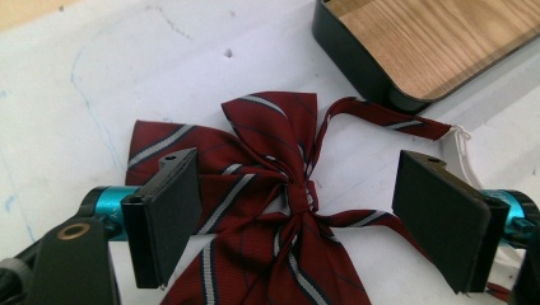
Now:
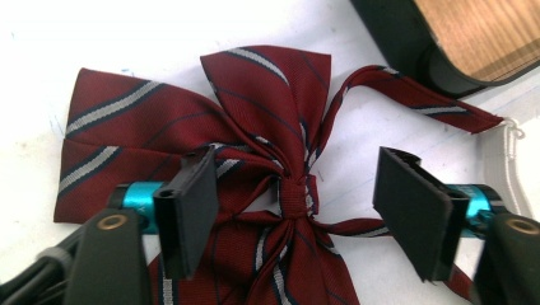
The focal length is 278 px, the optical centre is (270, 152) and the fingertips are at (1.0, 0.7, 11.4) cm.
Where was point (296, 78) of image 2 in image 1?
[291, 112]
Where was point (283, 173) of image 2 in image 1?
[288, 181]
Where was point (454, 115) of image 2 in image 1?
[415, 127]
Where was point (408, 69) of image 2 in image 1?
[375, 97]
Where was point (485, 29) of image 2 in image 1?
[430, 64]
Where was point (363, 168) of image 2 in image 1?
[352, 175]
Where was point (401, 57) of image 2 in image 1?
[369, 89]
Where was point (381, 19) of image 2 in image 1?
[349, 65]
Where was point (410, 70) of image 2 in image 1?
[377, 98]
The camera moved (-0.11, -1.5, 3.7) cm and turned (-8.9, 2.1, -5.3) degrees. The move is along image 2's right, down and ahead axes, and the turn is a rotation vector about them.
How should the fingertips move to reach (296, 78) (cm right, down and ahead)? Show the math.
Same point in image 1: (291, 112)
Lens distortion: small, but the parallax is too slight for a reliable depth
Estimated depth ≈ 11.9 cm
Right of the camera = (x − centre x) × depth / focal length = (296 − 270) × 11.9 / 278 = 1.1 cm
Down from the camera = (y − centre y) × depth / focal length = (78 − 152) × 11.9 / 278 = -3.2 cm
Offset = (right, down, depth) − fingertips = (1.1, -3.2, 11.9) − (1.0, 0.7, 11.4) = (0.1, -3.9, 0.5) cm
Between the fingers? no
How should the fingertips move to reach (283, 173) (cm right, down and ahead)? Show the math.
Same point in image 1: (288, 181)
Lens distortion: small
Without the rotation = (288, 181) rotated by (8.9, -2.1, 5.3) degrees = (277, 139)
Shift in y = 139 − 173 = -34 px
Pixels from centre = 139 − 152 = -13 px
Depth = (focal length × move down − pixels from centre × move ahead) / shift = (278 × (-1.5) − (-13) × 3.7) / (-34) = (-417 − (-48.1)) / (-34) = -368.9 / (-34) = 10.8 cm
Right of the camera = (x − centre x) × depth / focal length = (283 − 270) × 10.8 / 278 = 0.5 cm
Down from the camera = (y − centre y) × depth / focal length = (173 − 152) × 10.8 / 278 = 0.8 cm
Offset = (right, down, depth) − fingertips = (0.5, 0.8, 10.8) − (1.0, 0.7, 11.4) = (-0.5, 0.1, -0.6) cm
Between the fingers? yes
